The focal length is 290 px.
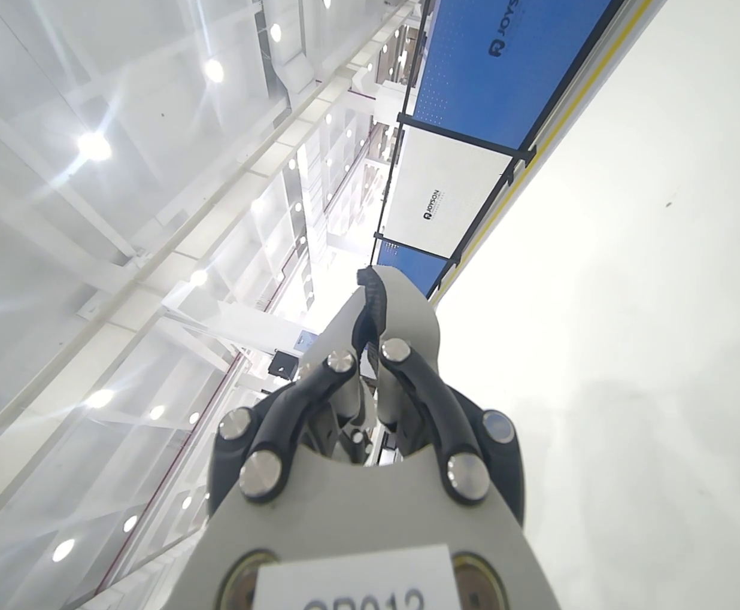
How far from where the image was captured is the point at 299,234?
29.418ft

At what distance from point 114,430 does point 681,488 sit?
852.3 cm

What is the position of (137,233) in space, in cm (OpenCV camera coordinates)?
(-494.3, -155.4, 569.1)

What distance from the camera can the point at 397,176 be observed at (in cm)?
252.7

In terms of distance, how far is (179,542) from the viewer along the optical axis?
7.759 meters

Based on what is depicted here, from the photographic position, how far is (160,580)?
701.6cm

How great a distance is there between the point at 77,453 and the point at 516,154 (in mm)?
8648

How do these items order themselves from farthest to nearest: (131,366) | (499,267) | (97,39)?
1. (131,366)
2. (97,39)
3. (499,267)

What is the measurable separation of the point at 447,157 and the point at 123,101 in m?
6.060

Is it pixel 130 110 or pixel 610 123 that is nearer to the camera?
pixel 610 123

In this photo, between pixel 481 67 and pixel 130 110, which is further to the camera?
pixel 130 110

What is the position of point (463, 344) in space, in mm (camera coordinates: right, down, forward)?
(159, 62, 447)

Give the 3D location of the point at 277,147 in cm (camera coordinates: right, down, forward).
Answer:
(-257.4, -451.7, 738.4)

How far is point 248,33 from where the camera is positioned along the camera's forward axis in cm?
603.0

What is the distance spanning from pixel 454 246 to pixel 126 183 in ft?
20.851

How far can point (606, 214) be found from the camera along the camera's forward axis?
8.47 inches

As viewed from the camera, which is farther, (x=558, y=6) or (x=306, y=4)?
(x=306, y=4)

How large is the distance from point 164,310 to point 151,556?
658.1cm

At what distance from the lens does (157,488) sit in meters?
7.377

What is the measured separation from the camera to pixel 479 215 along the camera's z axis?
8.577ft

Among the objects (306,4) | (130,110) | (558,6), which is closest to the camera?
(558,6)

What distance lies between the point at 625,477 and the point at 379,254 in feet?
11.364

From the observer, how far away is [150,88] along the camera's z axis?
15.948 feet
